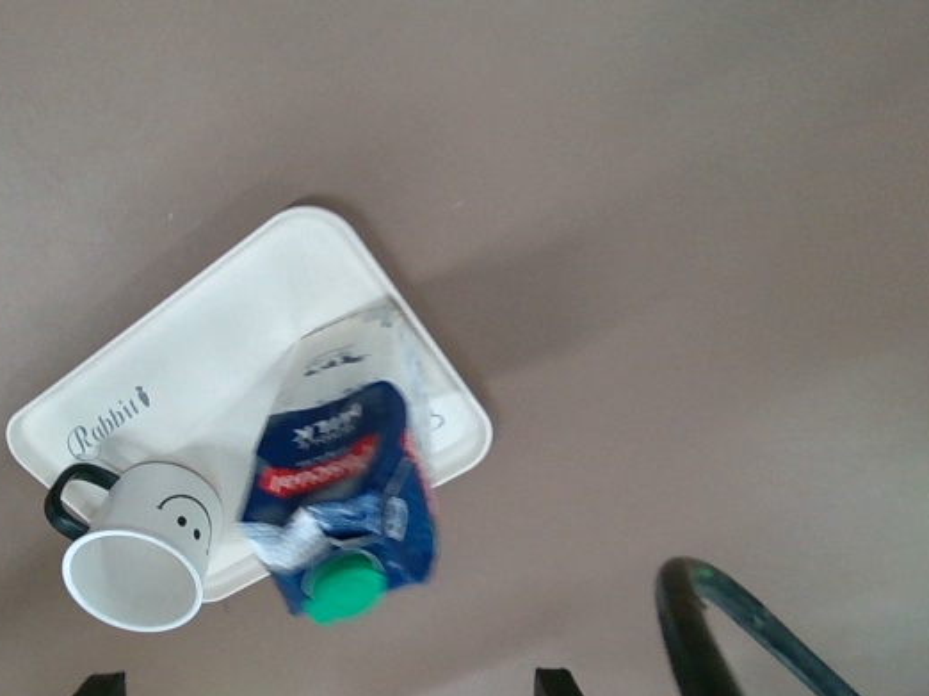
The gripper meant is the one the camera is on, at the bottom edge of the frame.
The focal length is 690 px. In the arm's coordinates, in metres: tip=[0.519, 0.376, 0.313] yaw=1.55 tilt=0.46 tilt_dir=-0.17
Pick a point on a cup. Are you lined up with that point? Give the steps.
Cup: at (136, 561)
Where the gripper would land: (390, 249)
Gap right in the picture: about -0.188 m
Gap up in the picture: about -0.224 m
Picture right, in the arm's axes = (cos(yaw), sin(yaw)) = (cos(1.55), sin(1.55)) = (0.021, 1.000)
Picture up, in the arm's axes = (-sin(yaw), cos(yaw)) = (-1.000, 0.021)
Move = gap right * picture right + gap up * picture up = -0.188 * (0.021, 1.000) + (-0.224) * (-1.000, 0.021) = (0.220, -0.193) m
Goal = tip + move = (0.519, 0.376) + (0.220, -0.193) = (0.739, 0.183) m
Distance to move = sqrt(0.220^2 + (-0.193)^2) = 0.293 m
Lined up (within 0.02 m)? 0.293 >= 0.02, so no
